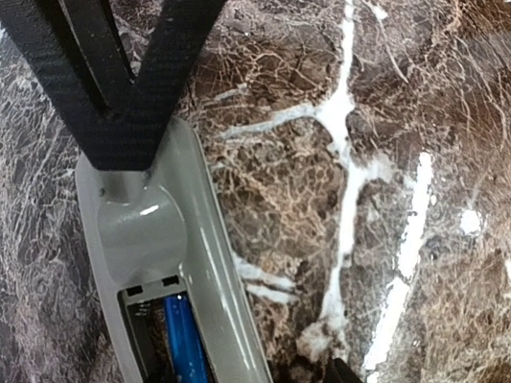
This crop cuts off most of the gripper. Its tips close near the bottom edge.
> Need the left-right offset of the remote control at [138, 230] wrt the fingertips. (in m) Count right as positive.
-0.035
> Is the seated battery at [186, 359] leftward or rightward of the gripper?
left
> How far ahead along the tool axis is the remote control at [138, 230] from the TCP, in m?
0.023
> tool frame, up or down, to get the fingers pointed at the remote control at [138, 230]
up
